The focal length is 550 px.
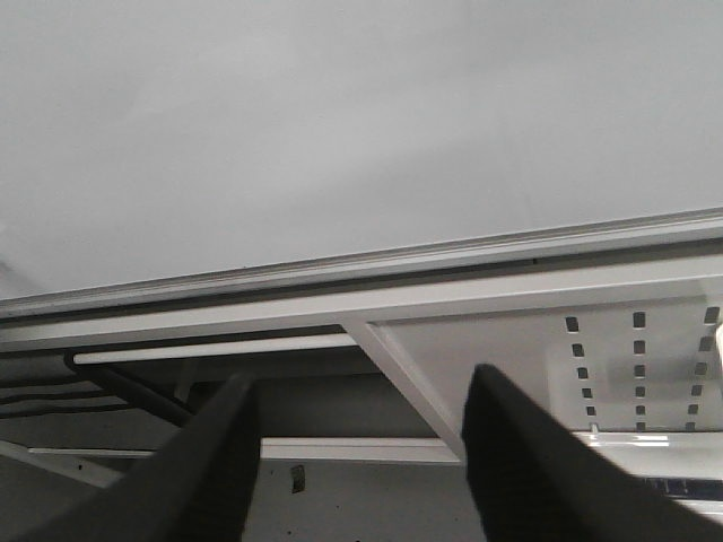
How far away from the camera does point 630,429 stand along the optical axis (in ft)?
1.747

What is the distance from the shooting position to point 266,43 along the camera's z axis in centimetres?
21.1

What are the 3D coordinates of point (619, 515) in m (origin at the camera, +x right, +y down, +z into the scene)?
(0.029, 0.029, 0.064)

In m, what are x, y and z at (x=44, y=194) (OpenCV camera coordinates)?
(-0.175, -0.035, 0.303)

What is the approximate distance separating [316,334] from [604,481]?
37.0 cm

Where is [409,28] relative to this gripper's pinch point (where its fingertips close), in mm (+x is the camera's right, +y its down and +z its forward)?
(15, -115, 83)

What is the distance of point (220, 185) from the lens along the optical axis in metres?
0.281

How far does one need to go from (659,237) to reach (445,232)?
0.336ft

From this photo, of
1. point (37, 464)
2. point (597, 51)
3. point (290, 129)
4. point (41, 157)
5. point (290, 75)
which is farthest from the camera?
point (37, 464)

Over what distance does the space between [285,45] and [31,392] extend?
1.819ft

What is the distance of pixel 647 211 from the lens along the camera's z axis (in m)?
0.269

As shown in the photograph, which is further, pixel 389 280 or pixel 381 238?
pixel 389 280

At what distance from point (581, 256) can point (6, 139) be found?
30.7cm

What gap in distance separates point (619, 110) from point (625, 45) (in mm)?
29

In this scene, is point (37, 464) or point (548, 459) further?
point (37, 464)

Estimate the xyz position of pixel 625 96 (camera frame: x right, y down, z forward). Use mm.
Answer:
(100, -63, 216)

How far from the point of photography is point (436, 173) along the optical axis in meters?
0.258

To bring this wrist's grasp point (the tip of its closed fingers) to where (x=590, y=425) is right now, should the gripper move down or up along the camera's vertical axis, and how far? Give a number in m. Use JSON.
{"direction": "down", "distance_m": 0.127}

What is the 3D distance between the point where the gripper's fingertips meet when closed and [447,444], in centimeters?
51.5

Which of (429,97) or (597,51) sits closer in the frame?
(597,51)

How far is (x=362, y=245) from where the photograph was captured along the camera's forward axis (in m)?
0.311

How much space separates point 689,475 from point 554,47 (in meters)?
0.464

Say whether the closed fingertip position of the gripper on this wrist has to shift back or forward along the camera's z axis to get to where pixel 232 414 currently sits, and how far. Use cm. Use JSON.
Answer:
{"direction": "back", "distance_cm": 2.5}

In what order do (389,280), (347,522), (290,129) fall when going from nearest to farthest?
(290,129)
(389,280)
(347,522)

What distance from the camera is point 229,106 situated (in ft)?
0.780

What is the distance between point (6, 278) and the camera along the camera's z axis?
0.391 meters

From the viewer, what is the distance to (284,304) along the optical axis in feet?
1.284
